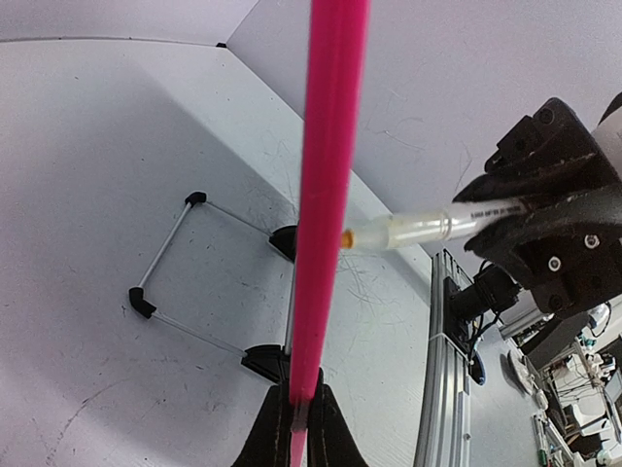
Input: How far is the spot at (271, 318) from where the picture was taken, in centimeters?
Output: About 31.0 cm.
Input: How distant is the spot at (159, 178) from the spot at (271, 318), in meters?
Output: About 0.184 m.
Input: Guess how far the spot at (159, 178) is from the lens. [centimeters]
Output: About 32.4 cm.
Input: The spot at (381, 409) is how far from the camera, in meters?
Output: About 0.325 m.
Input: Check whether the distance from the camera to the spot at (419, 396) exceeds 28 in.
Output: No.
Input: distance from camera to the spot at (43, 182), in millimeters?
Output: About 220 mm.
